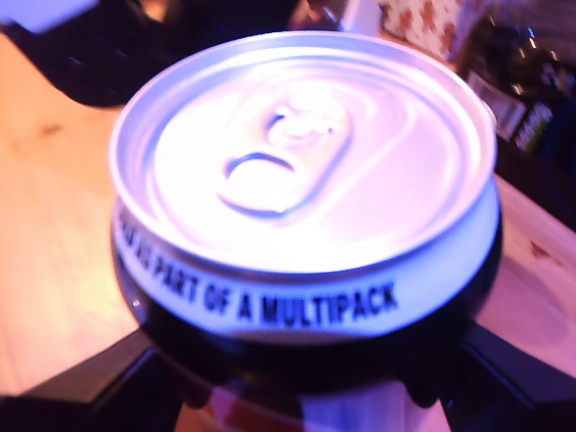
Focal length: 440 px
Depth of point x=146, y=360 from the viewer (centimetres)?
Maybe 9.5 cm.
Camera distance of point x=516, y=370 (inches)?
About 3.4 in from the camera.
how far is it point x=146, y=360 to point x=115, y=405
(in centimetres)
Roughly 1.2 cm.
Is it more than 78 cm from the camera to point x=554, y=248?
nope
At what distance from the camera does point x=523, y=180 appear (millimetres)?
376 mm.
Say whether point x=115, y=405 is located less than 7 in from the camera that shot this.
yep
